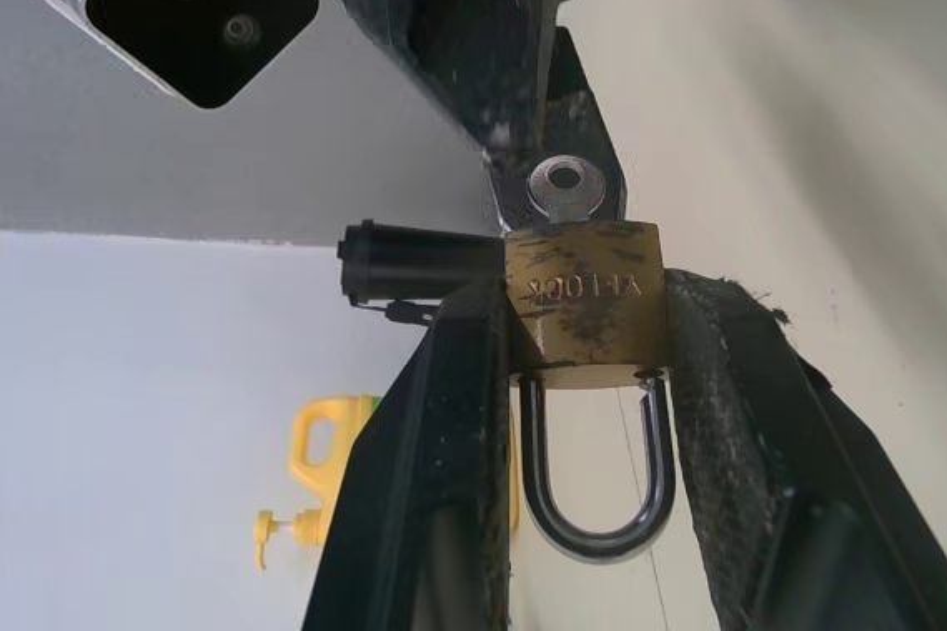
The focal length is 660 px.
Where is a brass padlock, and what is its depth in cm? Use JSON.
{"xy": [581, 305], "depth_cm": 9.2}
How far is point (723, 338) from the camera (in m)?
0.073
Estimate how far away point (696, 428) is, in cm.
8.1
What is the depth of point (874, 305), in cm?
17.4
